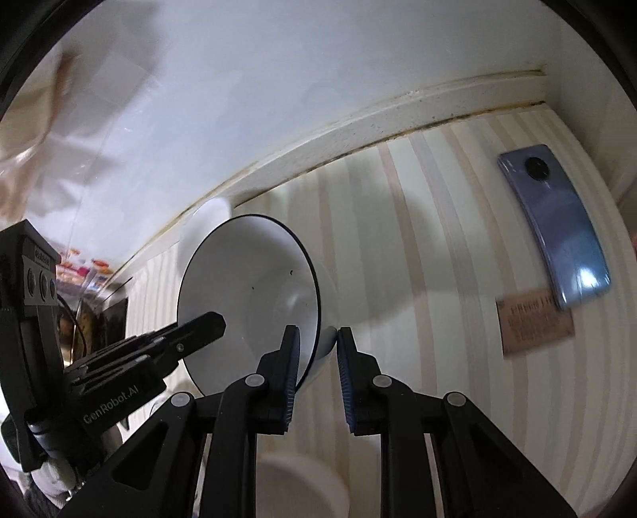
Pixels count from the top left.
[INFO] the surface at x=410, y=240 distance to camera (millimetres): 213
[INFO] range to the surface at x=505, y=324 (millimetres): 151
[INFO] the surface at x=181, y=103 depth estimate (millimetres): 187
